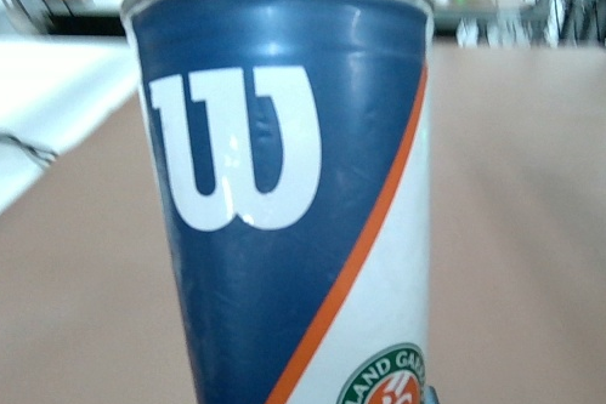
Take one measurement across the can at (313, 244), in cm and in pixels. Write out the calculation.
True size: about 5.5 cm
Opposite edges: (169, 244), (428, 244)
Size in the image = 428 - 169 = 259 px
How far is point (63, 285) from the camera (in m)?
0.447
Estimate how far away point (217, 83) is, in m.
0.083
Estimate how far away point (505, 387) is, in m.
0.361
